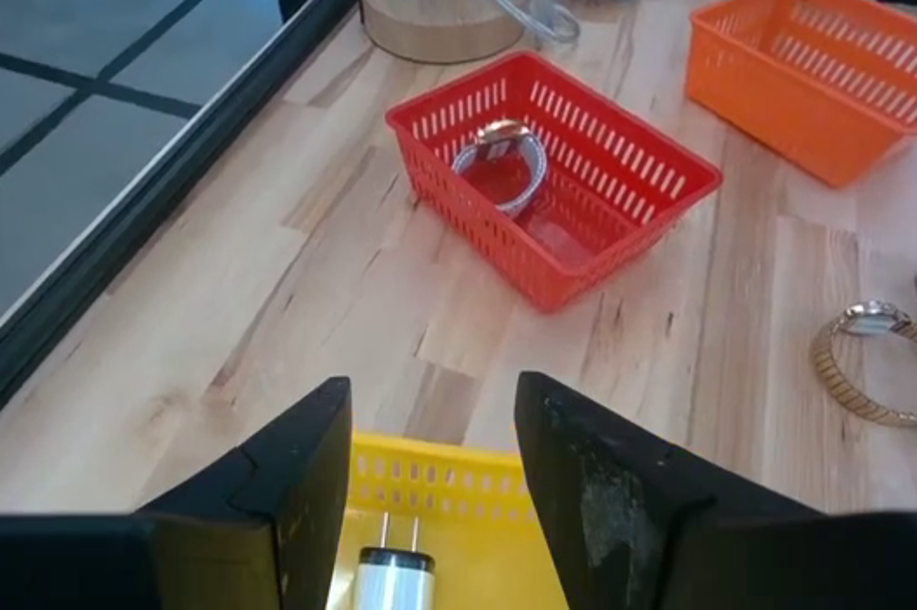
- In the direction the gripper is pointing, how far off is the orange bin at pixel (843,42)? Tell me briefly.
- Approx. 0.322 m.
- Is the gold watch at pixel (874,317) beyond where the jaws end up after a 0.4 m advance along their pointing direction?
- no
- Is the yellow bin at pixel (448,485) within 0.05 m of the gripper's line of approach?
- no
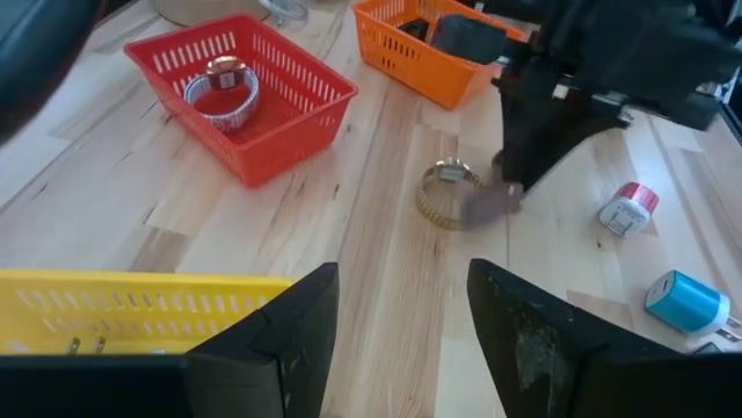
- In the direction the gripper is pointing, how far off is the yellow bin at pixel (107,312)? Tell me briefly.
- Approx. 0.064 m.
